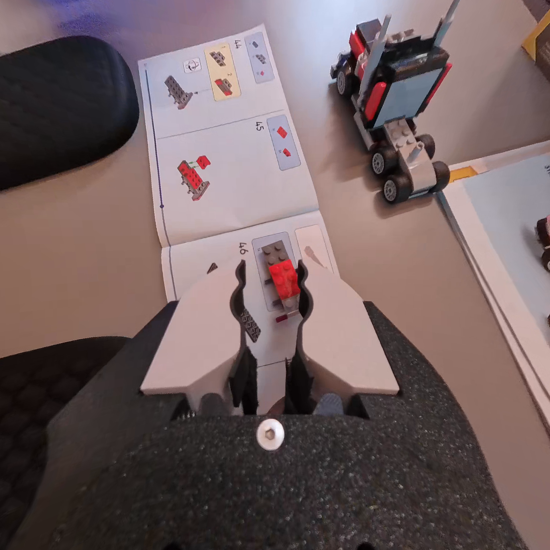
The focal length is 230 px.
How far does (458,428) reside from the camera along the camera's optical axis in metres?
0.056

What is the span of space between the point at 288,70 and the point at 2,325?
0.316 m

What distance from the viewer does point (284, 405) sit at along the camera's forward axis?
150mm

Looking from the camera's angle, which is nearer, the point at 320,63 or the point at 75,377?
the point at 75,377

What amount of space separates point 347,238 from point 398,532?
0.512ft

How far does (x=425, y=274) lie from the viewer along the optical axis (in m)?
0.164

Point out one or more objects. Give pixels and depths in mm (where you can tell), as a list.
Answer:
- open instruction booklet (226, 184): 189 mm
- dark grey long plate (250, 324)

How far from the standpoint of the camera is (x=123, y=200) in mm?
192

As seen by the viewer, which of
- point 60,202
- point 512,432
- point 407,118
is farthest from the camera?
point 60,202

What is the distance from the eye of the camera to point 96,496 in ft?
0.135

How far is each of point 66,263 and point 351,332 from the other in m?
0.219

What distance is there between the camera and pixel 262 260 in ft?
0.566

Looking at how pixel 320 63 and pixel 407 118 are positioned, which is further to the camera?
pixel 320 63

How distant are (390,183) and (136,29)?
295 millimetres

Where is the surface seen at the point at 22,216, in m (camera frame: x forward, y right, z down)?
(0.194, -0.212, -0.049)

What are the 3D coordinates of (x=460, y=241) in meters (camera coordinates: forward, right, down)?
(0.167, 0.134, -0.025)

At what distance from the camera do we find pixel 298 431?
0.051 meters

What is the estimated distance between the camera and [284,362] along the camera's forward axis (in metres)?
0.156
